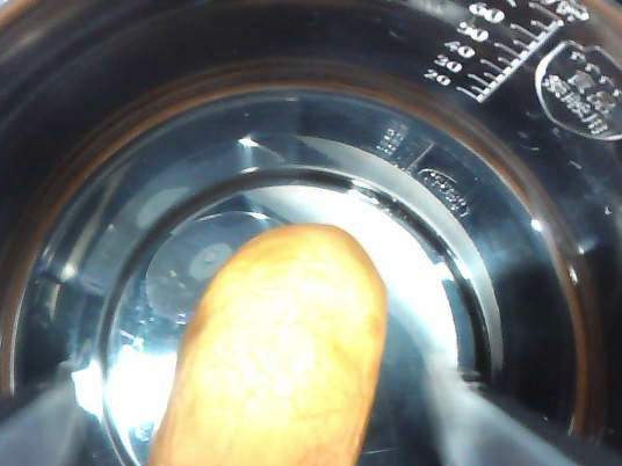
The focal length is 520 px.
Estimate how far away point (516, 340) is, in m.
0.178
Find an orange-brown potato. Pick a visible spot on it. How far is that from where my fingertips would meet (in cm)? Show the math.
Where the fingertips would meet: at (259, 377), depth ≈ 13.4 cm
Orange-brown potato: at (274, 393), depth ≈ 11.6 cm
Forward = object depth - fingertip depth = 11.6 - 13.4 = -1.8 cm
Right of the fingertips ≈ 0.3 cm
Down from the fingertips ≈ 0.0 cm
Distance = sqrt(forward^2 + right^2 + down^2) = sqrt((-1.8)^2 + 0.3^2 + 0.0^2) = 1.8 cm
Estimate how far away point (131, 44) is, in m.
0.126
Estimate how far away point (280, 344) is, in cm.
12.0
